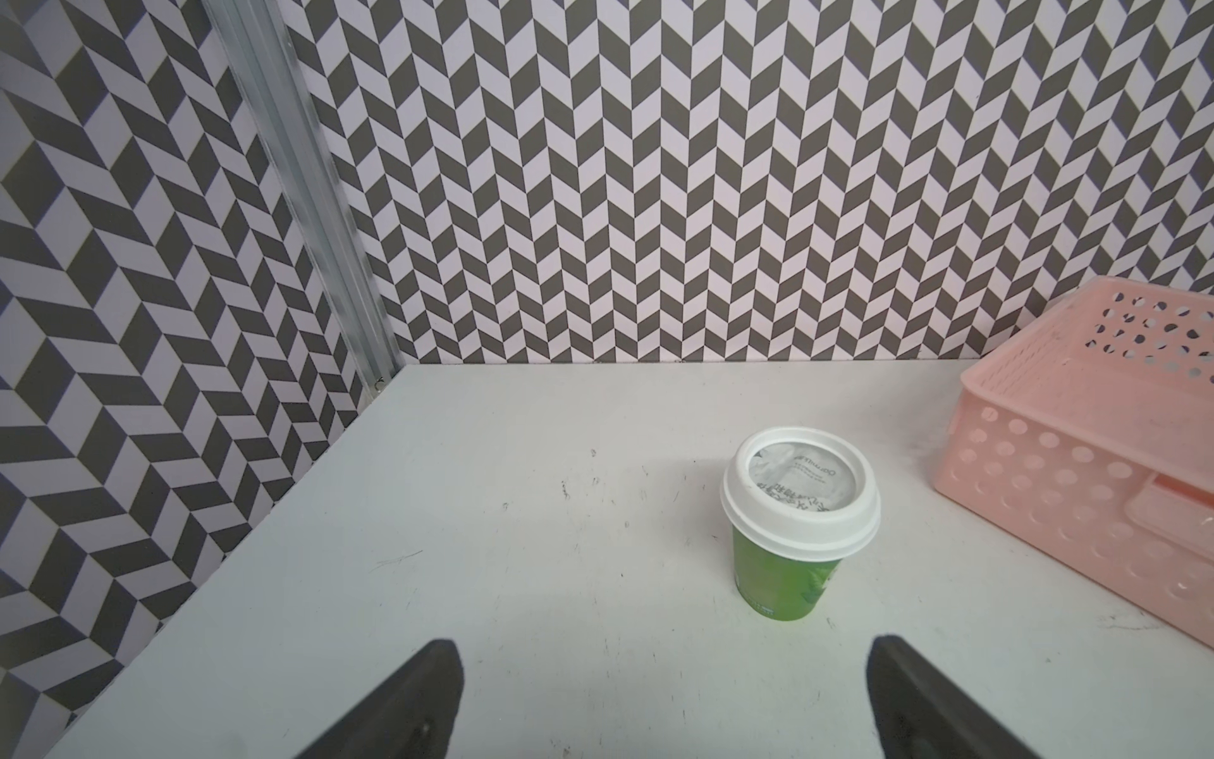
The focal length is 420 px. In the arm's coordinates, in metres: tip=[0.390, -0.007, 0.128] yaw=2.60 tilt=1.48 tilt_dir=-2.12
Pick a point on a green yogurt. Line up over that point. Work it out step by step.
Green yogurt: pixel (788, 546)
Where the gripper would land: below the picture
Error right in the picture ≈ 0.063 m
Error up in the picture ≈ 0.068 m
Picture right, in the arm's axes = (cos(yaw), sin(yaw)) = (cos(2.60), sin(2.60)) = (-0.857, 0.516)
Picture up, in the arm's axes = (-sin(yaw), cos(yaw)) = (-0.516, -0.857)
Move = error right × picture right + error up × picture up = 0.063 × (-0.857, 0.516) + 0.068 × (-0.516, -0.857) = (-0.089, -0.026) m
New position = tip + move = (0.390, -0.007) + (-0.089, -0.026) = (0.301, -0.033) m
Length of the move = √((-0.089)² + (-0.026)²) = 0.093 m
Already lined up (within 0.02 m)? 0.093 ≥ 0.02, so no
